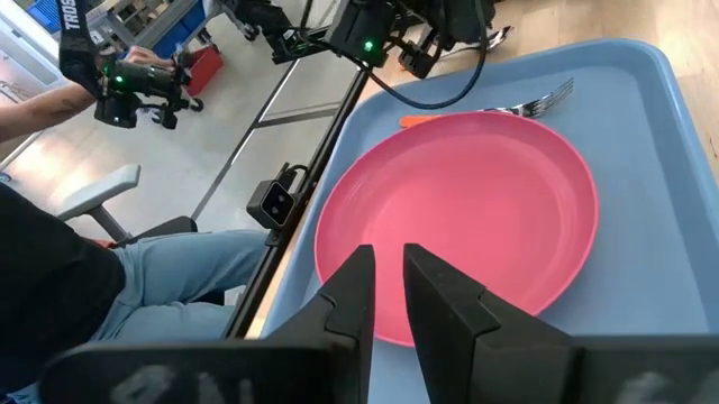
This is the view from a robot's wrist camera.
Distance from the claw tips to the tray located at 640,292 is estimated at 23.0 cm.
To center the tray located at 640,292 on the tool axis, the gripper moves 18.1 cm right and 8.8 cm down.
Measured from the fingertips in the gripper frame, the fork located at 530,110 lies 17.1 cm right, 1.3 cm up and 30.0 cm forward.
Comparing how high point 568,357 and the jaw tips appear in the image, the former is lower.
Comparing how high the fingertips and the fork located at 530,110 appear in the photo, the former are lower.
